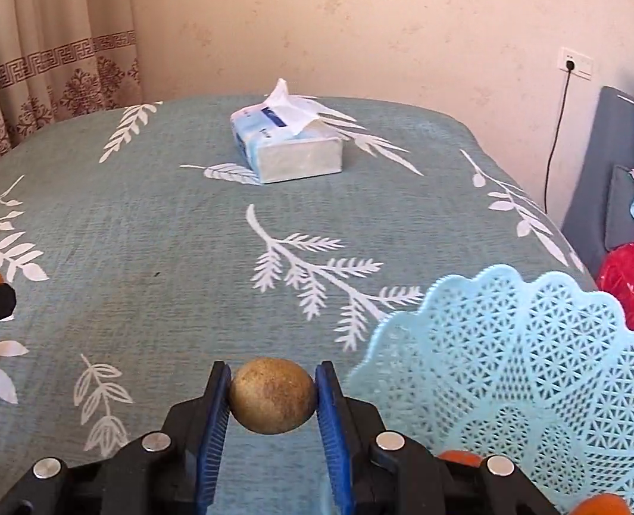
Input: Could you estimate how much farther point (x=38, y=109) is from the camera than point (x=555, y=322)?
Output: 353mm
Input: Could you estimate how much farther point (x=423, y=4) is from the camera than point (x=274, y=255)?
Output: 637mm
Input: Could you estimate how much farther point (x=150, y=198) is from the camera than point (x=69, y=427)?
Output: 177mm
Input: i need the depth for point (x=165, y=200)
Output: 330mm
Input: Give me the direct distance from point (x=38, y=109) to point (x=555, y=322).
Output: 861mm
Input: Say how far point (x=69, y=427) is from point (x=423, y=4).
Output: 1270mm
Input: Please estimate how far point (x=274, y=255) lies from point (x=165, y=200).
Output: 135mm
